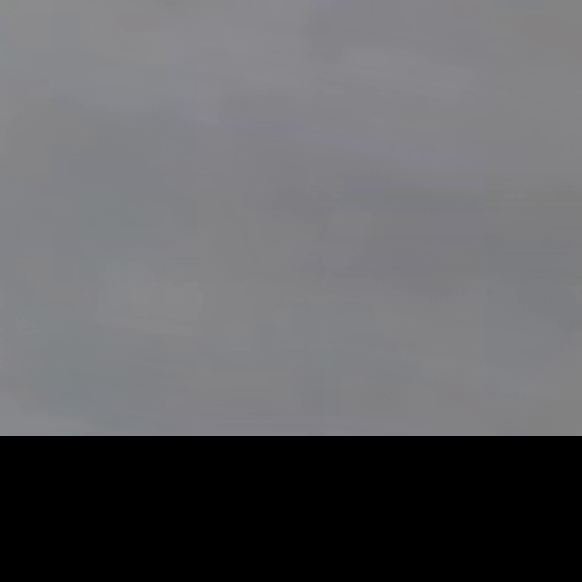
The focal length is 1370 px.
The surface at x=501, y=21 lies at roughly 47.0 centimeters from the camera.
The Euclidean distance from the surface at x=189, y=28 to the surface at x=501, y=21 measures 10.6 centimeters.
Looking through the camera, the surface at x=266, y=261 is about 51.1 centimeters away.
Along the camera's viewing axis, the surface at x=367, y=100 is 48.3 centimeters out.
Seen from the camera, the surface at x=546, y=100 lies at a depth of 48.0 centimeters.
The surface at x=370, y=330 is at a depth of 52.2 centimeters.
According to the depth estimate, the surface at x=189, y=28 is 47.6 centimeters from the camera.
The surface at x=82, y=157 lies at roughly 49.7 centimeters from the camera.
